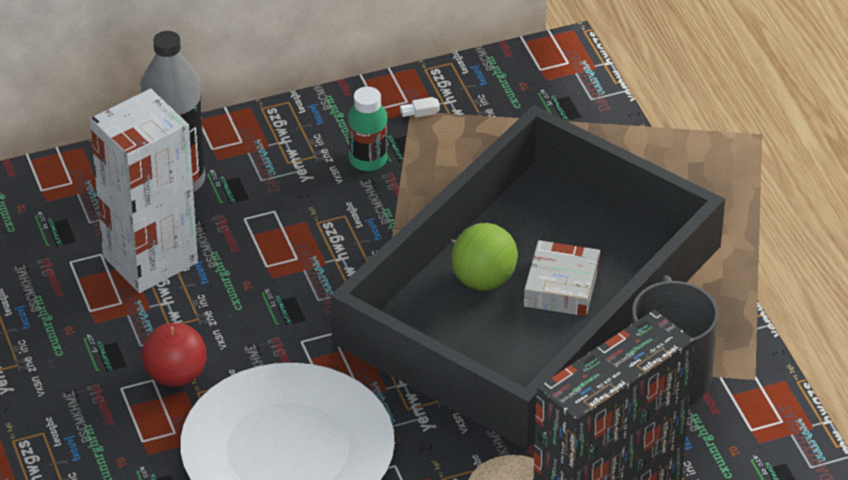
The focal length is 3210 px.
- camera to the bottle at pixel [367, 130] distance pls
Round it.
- 3.7 metres
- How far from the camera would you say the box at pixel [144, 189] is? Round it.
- 3.5 metres
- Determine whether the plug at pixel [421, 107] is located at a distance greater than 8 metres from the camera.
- nope
